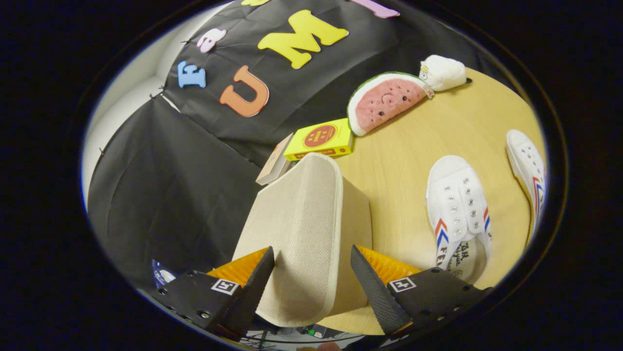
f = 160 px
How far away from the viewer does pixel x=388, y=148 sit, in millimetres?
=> Its depth is about 368 millimetres.
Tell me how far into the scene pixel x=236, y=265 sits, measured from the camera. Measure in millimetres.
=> It's 95 millimetres away.
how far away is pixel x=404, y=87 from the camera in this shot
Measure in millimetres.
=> About 311 millimetres from the camera.
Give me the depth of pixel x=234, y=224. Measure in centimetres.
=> Pixel x=234, y=224 sits about 90.3 centimetres away.
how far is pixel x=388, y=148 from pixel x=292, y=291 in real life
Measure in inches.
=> I'd say 15.5 inches.
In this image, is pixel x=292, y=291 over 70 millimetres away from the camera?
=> Yep
